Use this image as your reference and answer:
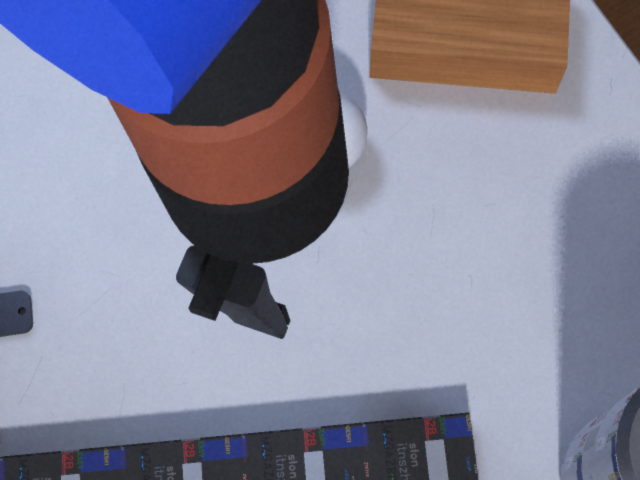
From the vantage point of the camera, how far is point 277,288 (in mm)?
573

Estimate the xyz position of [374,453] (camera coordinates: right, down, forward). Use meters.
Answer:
(0.025, 0.098, 0.533)

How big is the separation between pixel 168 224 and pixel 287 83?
12.70 inches

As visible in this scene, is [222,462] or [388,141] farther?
[388,141]

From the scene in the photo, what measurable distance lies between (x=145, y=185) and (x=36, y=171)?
5.7cm

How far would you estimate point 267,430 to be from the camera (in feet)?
1.814

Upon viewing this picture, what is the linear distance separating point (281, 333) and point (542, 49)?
225mm

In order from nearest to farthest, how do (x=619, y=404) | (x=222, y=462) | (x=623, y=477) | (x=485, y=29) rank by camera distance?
(x=623, y=477), (x=619, y=404), (x=222, y=462), (x=485, y=29)

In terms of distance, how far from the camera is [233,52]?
0.243m

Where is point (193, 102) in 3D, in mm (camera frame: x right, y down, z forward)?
(-28, -31, 260)

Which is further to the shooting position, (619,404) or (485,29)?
(485,29)

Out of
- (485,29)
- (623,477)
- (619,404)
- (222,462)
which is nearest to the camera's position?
(623,477)

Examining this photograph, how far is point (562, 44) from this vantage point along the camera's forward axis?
22.60 inches

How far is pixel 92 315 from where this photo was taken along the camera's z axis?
22.48 inches

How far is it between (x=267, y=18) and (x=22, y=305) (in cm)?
36.4

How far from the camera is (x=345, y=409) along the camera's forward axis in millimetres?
555

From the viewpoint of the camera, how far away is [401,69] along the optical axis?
0.593 metres

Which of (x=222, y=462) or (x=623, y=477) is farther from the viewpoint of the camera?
(x=222, y=462)

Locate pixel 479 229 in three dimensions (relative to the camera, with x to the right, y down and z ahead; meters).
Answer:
(0.080, -0.005, 0.581)

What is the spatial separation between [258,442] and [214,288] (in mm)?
193

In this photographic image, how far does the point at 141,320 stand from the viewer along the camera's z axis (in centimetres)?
57.0

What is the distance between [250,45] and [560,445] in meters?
0.358

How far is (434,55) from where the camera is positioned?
0.574 meters
